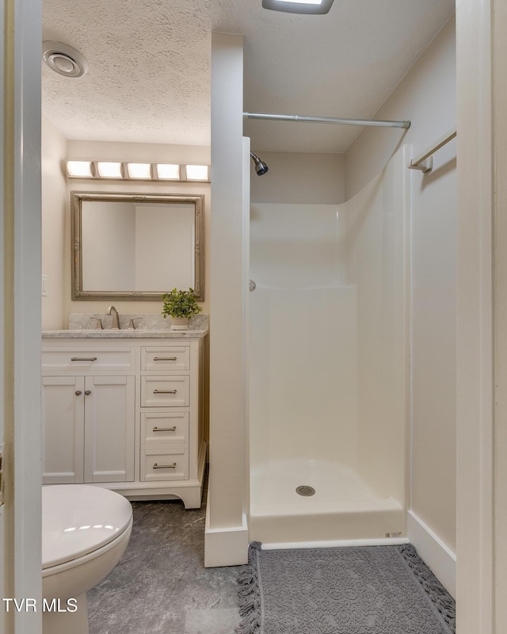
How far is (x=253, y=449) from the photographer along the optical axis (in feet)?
6.90

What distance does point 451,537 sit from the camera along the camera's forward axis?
121 centimetres

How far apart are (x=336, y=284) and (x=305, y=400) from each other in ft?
2.89

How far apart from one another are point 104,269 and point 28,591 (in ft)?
7.14

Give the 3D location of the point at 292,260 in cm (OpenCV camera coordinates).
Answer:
(29, -42, 238)

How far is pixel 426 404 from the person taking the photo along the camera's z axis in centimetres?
139

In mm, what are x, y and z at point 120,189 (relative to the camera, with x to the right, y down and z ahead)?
(-965, -919, 2295)

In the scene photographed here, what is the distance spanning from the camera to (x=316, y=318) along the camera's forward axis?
2.25 metres

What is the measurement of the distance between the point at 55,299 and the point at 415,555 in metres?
2.48

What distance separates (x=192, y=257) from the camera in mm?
2320

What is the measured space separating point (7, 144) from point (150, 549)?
1.67 meters

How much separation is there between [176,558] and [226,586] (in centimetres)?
28

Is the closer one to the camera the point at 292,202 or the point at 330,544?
the point at 330,544

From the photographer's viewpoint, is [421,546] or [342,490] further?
[342,490]

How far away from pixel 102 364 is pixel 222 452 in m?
0.89

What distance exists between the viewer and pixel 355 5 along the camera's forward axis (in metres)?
1.24

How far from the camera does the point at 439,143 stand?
120 cm

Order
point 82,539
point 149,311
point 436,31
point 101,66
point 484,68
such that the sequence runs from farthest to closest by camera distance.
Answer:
point 149,311 → point 101,66 → point 436,31 → point 82,539 → point 484,68

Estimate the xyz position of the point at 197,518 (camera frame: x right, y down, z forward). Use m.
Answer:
(-0.30, 1.08, 1.70)

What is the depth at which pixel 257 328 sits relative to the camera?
221cm

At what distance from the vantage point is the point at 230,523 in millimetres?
1346

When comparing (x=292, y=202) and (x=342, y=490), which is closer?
(x=342, y=490)

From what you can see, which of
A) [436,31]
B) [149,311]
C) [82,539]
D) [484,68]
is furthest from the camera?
[149,311]
